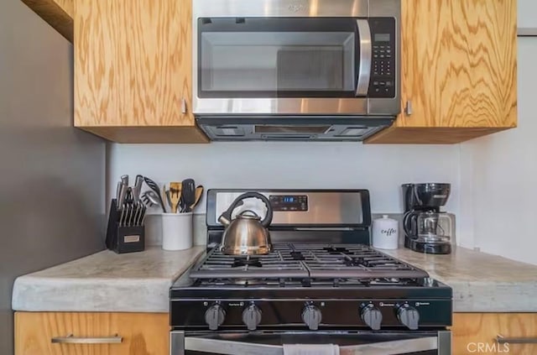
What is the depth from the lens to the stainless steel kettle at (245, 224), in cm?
121.3
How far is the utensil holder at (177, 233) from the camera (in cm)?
143.4
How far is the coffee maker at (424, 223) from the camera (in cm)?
142.4
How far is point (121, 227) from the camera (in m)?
1.38
